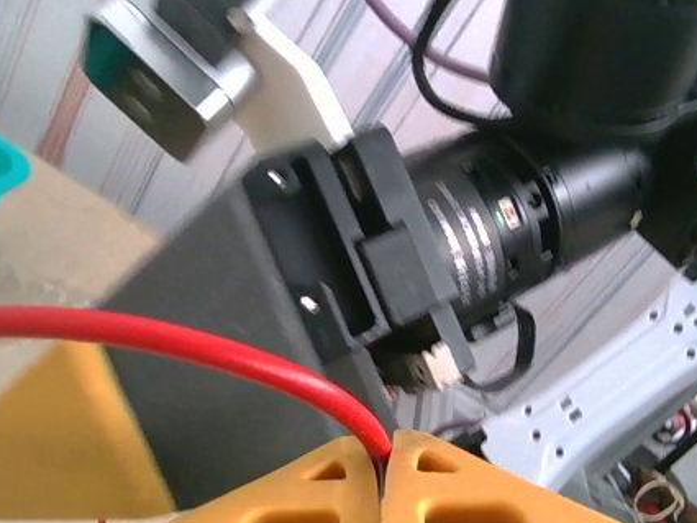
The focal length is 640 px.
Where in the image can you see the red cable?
(184, 335)

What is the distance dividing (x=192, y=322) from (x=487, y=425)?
379 mm

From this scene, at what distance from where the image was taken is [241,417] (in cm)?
10.9

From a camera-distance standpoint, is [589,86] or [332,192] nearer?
[332,192]

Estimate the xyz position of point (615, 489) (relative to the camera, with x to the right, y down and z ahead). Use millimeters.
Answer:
(334, 284, 795)

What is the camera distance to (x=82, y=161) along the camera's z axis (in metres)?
0.770

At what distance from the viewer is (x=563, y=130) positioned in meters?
0.169

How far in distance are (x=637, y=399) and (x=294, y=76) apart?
35.8cm

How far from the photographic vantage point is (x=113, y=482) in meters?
0.106

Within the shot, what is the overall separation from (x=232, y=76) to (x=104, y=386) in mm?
94

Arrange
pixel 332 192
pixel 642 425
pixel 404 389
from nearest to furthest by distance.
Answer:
1. pixel 332 192
2. pixel 404 389
3. pixel 642 425

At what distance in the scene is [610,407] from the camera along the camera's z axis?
1.398 ft

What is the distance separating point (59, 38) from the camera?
711mm

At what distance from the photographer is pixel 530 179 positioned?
0.587 ft

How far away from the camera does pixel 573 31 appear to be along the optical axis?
0.496 feet

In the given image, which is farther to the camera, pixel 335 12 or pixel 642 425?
pixel 335 12

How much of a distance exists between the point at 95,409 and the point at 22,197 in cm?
60.9

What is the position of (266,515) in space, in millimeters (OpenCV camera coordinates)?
(-9, 28, 73)
